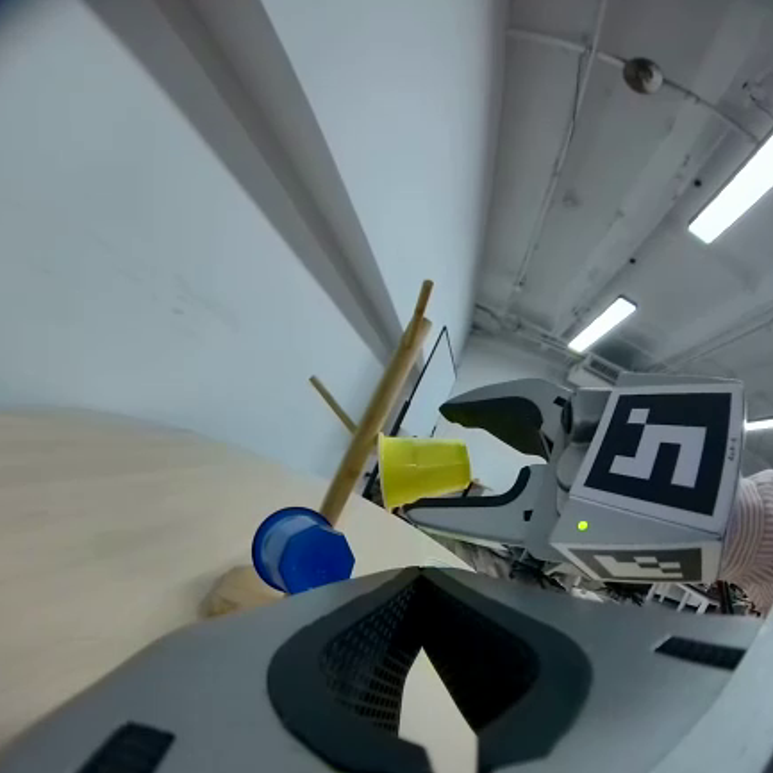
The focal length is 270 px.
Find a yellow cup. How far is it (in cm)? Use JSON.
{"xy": [416, 468], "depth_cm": 21.8}
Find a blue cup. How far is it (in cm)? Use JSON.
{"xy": [302, 554], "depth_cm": 14.7}
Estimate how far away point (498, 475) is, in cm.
404.1
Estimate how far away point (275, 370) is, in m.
0.89
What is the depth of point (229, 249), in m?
0.51
